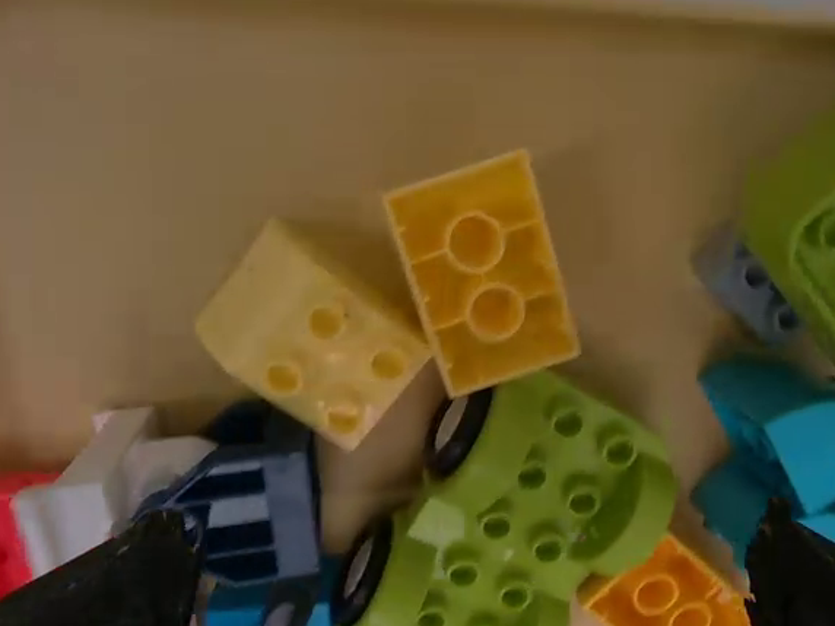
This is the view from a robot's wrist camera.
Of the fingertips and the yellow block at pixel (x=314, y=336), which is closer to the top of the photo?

The yellow block at pixel (x=314, y=336)

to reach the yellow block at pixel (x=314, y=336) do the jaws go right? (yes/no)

No

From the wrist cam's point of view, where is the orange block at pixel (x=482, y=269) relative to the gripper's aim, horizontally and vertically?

0.3 cm right / 3.0 cm up

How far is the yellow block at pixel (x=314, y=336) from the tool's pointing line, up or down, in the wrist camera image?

1.6 cm up

